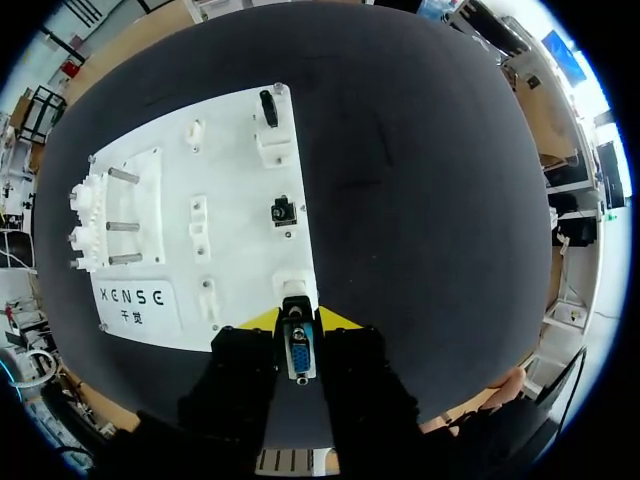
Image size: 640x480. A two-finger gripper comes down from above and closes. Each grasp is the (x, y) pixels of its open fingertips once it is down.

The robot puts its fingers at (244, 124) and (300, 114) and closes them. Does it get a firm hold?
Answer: Yes

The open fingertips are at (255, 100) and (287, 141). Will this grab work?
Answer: Yes

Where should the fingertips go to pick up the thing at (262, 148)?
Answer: [[242, 136], [303, 109]]

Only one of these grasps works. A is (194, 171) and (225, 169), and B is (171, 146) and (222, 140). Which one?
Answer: B

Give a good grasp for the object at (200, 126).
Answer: [[183, 136], [212, 131]]

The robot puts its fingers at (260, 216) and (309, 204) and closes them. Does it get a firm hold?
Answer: Yes

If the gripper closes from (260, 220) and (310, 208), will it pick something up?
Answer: Yes

